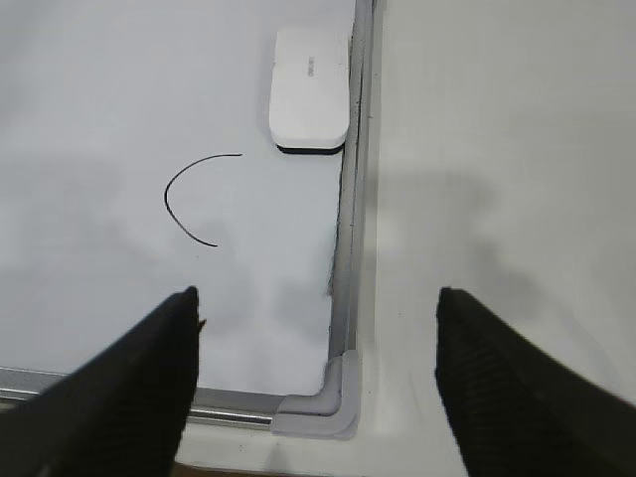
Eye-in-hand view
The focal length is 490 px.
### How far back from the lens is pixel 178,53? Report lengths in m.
0.444

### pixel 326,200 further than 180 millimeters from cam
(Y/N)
Y.

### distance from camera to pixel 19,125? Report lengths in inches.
15.5

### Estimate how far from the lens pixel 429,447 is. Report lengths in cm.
28.0

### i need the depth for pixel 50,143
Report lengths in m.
0.384

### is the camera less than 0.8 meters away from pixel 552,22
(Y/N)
Y.

